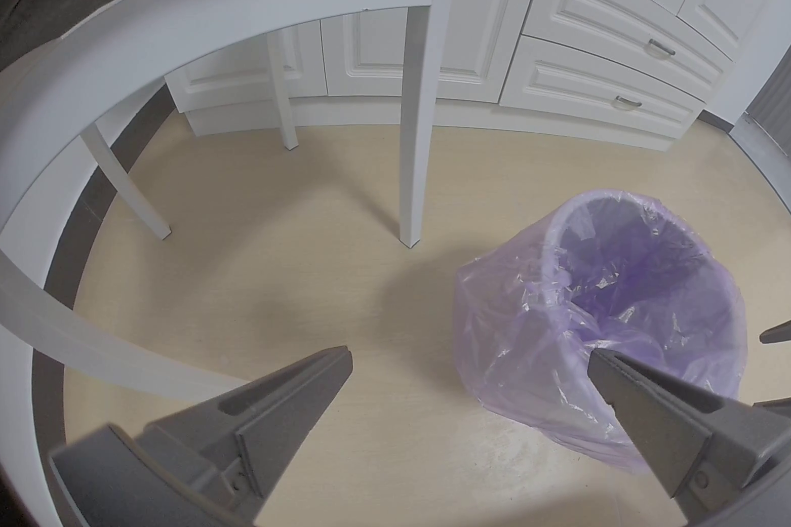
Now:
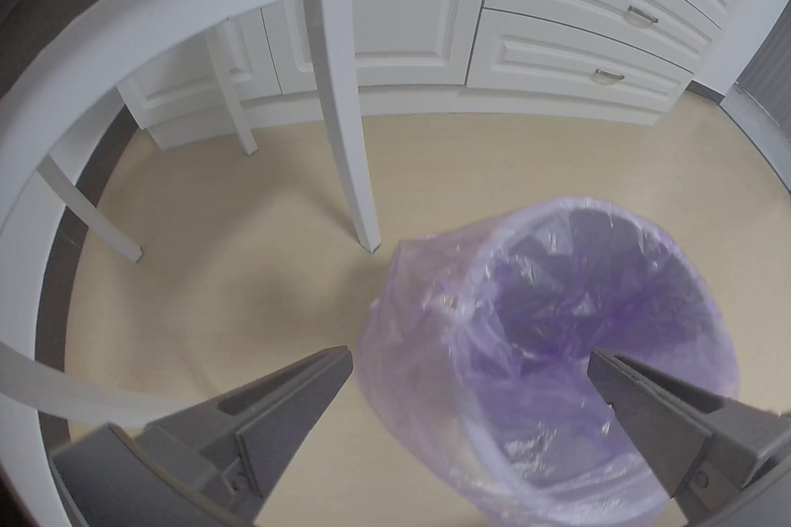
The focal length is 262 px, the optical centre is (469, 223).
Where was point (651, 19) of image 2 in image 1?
[669, 51]
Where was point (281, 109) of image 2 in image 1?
[324, 109]
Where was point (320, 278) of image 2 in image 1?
[359, 269]
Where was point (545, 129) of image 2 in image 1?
[567, 149]
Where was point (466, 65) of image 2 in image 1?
[501, 85]
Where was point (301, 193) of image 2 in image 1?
[341, 189]
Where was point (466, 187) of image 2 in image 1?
[496, 197]
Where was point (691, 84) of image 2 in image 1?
[703, 113]
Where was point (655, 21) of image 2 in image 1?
[672, 53]
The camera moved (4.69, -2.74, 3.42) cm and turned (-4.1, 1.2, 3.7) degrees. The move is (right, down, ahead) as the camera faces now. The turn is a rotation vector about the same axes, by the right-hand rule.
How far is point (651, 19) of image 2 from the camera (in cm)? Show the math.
In image 1: (669, 51)
Lens distortion: too large to triangulate
Depth ~ 45.6 cm
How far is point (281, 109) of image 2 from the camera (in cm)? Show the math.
In image 1: (324, 109)
Lens distortion: too large to triangulate
Depth ~ 47.7 cm
